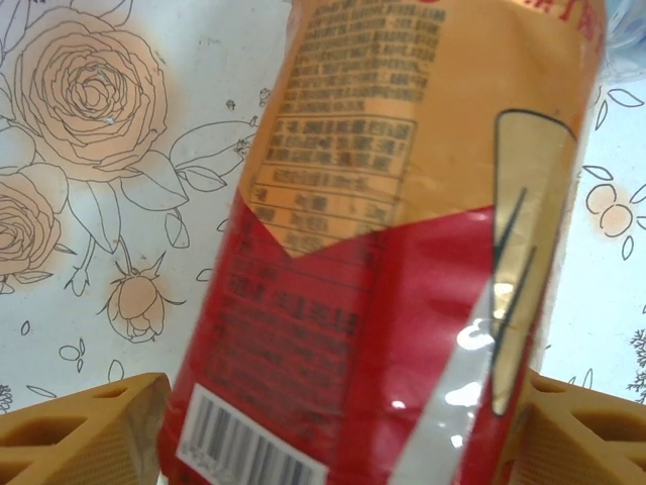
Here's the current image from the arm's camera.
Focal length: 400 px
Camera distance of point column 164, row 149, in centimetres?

It's 10.4 centimetres away.

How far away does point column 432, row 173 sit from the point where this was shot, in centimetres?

I'd say 5.7 centimetres.

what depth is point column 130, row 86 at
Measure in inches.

I'd estimate 4.0 inches.

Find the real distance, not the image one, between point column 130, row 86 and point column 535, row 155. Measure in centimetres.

Roughly 9.5 centimetres.

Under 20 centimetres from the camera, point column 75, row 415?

Yep

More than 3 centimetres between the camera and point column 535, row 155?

Yep

